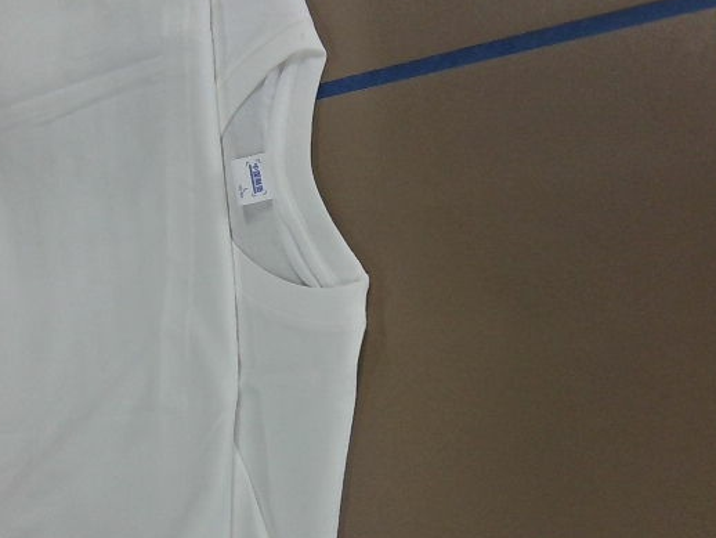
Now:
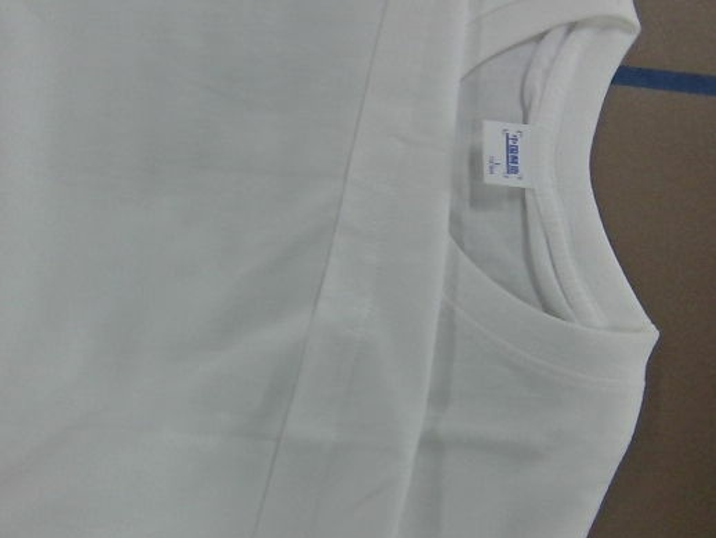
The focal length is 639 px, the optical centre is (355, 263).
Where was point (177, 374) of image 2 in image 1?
[104, 381]
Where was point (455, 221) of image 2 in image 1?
[233, 237]
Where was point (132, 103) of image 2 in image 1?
[45, 216]
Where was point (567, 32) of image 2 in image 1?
[279, 72]
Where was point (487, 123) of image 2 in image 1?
[234, 162]
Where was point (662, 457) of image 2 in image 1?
[392, 366]
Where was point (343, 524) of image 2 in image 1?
[207, 454]
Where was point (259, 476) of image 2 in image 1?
[157, 434]
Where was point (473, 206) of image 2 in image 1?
[246, 220]
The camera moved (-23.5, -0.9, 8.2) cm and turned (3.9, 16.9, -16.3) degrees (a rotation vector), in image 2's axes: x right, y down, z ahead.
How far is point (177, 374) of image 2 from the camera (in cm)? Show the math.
Match in image 1: (104, 381)
Lens distortion: small
With the camera's turn undone = (104, 381) rotated by (-3.9, -16.9, 16.3) degrees = (-191, 332)
Parallax in x = -191 - 177 = -368 px
Pixels from centre = -191 - 355 = -546 px
Depth = (focal length * move right - pixels from centre * move ahead) / parallax = (639 * (-23.5) - (-546) * 8.2) / (-368) = (-15016.5 - (-4477.2)) / (-368) = -10539.3 / (-368) = 28.6 cm
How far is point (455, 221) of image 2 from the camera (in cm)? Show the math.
Match in image 1: (233, 237)
Lens distortion: small
With the camera's turn undone = (233, 237) rotated by (-3.9, -16.9, 16.3) degrees = (30, 214)
Parallax in x = 30 - 455 = -425 px
Pixels from centre = 30 - 355 = -325 px
Depth = (focal length * move right - pixels from centre * move ahead) / parallax = (639 * (-23.5) - (-325) * 8.2) / (-425) = (-15016.5 - (-2665)) / (-425) = -12351.5 / (-425) = 29.1 cm
